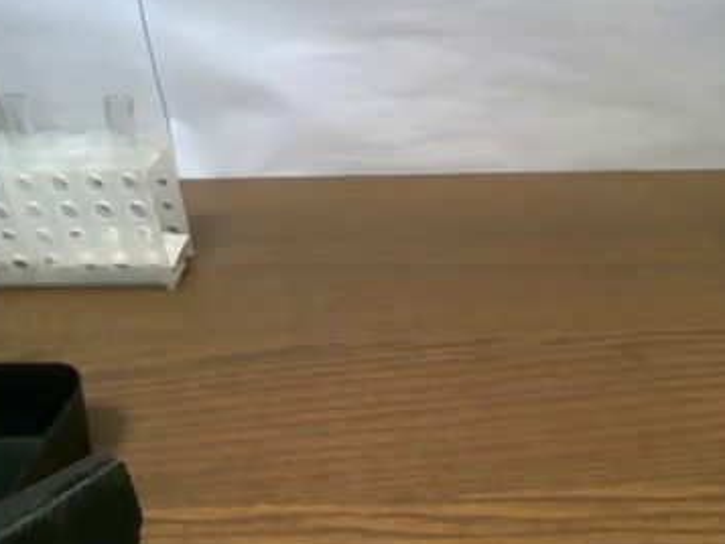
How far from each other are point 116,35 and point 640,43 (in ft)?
1.45

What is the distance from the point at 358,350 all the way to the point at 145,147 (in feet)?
0.65

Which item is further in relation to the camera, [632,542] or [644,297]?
[644,297]

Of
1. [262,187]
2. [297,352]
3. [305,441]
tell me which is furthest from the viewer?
[262,187]

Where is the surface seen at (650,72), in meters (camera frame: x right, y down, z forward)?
(0.255, -0.178, 0.565)

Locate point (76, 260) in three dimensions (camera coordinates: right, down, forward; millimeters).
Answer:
(-191, -7, 481)

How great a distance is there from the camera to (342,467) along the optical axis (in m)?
0.33

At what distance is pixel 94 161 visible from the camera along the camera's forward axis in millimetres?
455

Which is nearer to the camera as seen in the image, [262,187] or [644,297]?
[644,297]

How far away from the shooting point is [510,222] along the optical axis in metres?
0.53

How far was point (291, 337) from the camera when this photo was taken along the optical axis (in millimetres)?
423

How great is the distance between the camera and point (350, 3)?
56.0cm

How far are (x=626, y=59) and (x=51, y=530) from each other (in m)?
0.59

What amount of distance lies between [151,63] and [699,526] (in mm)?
543

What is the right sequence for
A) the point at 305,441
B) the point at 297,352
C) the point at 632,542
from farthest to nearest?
1. the point at 297,352
2. the point at 305,441
3. the point at 632,542

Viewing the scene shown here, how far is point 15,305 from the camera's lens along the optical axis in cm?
48.0

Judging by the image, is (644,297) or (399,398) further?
(644,297)

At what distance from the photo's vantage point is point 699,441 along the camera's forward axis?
31.7 cm

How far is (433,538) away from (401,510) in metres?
0.02

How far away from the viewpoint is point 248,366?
40.2 centimetres

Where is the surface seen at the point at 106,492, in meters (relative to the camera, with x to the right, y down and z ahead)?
(-0.035, 0.031, 0.097)

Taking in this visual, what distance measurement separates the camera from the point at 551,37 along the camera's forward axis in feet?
1.83

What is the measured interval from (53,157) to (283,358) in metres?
0.20
